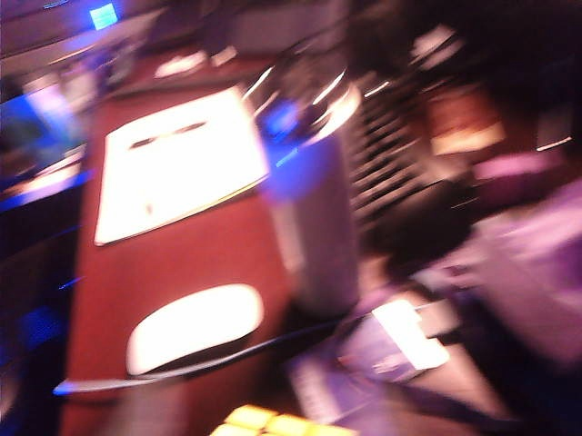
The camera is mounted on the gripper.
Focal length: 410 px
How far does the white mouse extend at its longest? The physical length of the white mouse comes to roughly 127 mm.
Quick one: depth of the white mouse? The depth of the white mouse is 371 mm.
